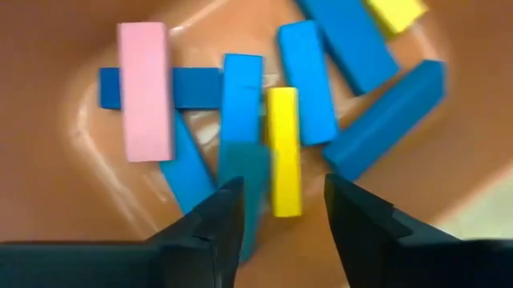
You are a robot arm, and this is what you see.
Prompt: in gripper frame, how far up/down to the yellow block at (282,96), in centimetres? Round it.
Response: 3 centimetres up

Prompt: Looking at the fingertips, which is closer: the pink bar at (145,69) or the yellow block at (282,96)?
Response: The yellow block

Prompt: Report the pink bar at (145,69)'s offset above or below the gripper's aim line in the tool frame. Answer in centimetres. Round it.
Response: 5 centimetres up

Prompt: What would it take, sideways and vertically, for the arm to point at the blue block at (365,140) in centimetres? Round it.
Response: 5 centimetres to the right, then 1 centimetre up

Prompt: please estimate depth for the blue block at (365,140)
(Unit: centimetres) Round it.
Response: 15 centimetres

